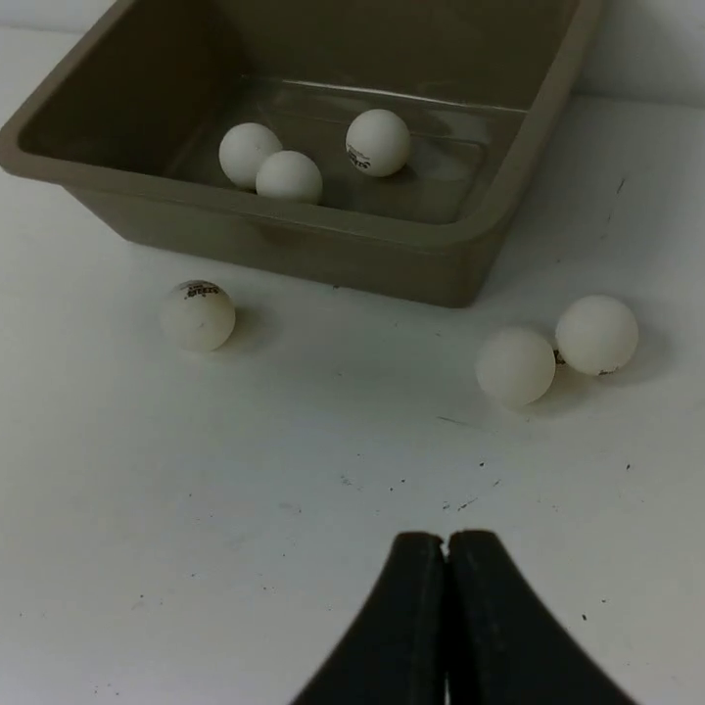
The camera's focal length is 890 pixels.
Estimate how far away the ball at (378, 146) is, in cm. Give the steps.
Physical size: about 4.0 cm
Endpoints: (378, 109), (378, 176)
Apparent size = 176 - 109 = 67 px
Distance = focal length * physical size / apparent size = 890 * 4.0 / 67 = 53.1 cm
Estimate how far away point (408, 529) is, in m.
0.42
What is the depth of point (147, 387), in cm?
50.4
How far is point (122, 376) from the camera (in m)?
0.51
